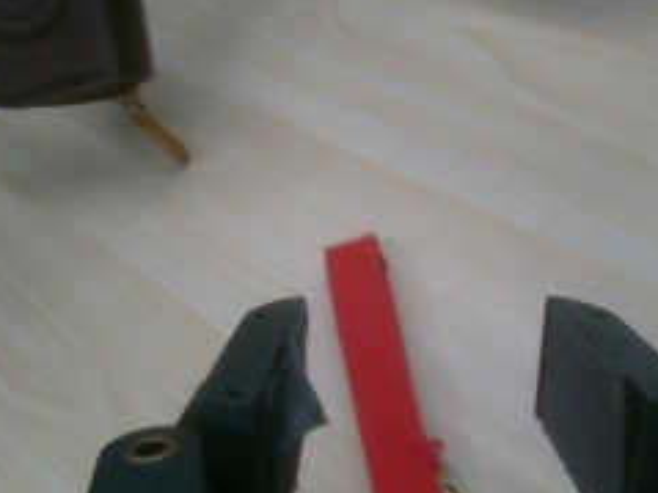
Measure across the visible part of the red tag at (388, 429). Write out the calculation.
True size ≈ 1.5 cm
Edge pixels: (363, 435), (419, 423)
Size in pixels = √((419 − 363)² + (435 − 423)²) = 57 px
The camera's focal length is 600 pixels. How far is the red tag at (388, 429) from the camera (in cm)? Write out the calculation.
Depth = focal length × true size ÷ size in pixels = 600 × 1.5 ÷ 57 = 15.8 cm
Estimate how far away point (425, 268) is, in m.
0.190
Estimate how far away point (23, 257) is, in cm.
24.5
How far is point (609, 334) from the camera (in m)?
0.086
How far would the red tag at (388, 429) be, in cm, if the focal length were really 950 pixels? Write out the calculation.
Depth = focal length × true size ÷ size in pixels = 950 × 1.5 ÷ 57 = 25.0 cm
